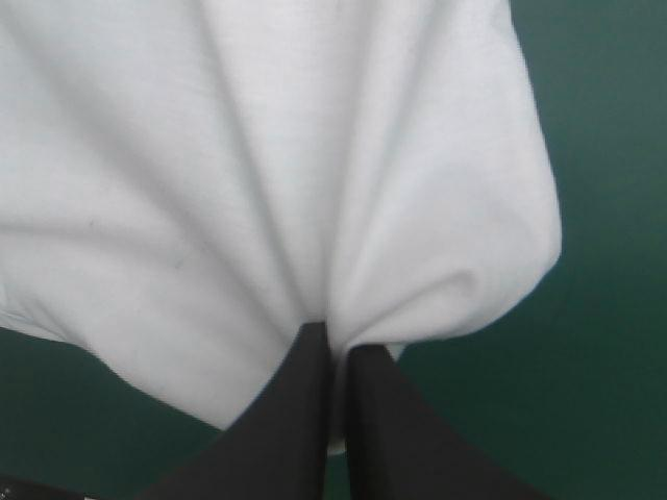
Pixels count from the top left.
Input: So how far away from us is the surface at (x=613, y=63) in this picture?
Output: Approximately 154mm
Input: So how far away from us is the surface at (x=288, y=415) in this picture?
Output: Approximately 80mm
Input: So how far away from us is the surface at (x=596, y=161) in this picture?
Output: Approximately 163mm
